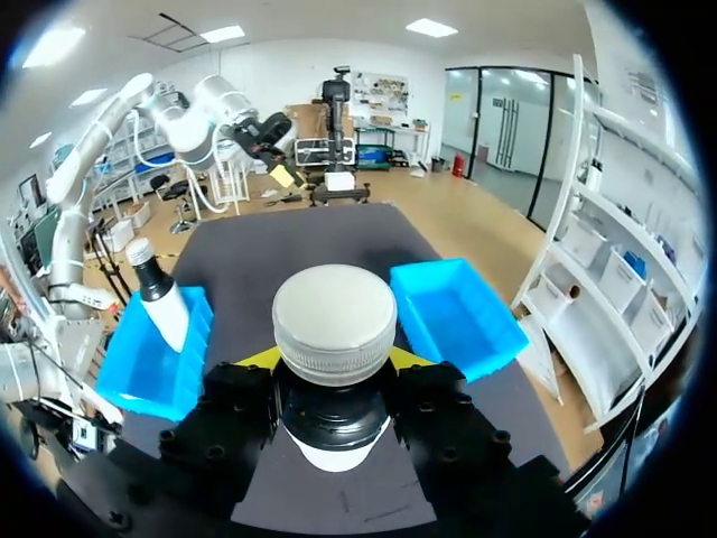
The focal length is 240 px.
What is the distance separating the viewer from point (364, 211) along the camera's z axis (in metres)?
0.769

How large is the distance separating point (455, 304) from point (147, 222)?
3463 millimetres

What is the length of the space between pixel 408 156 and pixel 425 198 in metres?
1.925

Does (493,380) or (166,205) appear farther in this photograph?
(166,205)

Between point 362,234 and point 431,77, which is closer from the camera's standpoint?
point 362,234

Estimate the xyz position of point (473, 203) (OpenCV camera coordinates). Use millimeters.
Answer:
(1799, -828, 2919)

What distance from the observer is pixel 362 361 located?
0.072 metres

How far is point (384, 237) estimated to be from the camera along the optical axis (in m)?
0.644

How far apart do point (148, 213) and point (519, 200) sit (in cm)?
547.9

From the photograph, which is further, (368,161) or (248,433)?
(368,161)

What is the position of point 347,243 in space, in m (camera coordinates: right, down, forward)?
(0.006, -0.047, 0.610)

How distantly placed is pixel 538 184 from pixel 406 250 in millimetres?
3377

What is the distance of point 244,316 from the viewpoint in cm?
40.2

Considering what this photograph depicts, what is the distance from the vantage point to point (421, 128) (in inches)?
161.00

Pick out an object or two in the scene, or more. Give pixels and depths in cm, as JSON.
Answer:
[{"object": "cap", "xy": [334, 317], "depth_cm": 7.7}]

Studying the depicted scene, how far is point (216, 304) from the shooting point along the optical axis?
41.7 cm

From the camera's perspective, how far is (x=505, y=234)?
2259mm

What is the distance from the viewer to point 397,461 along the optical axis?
8.41 inches
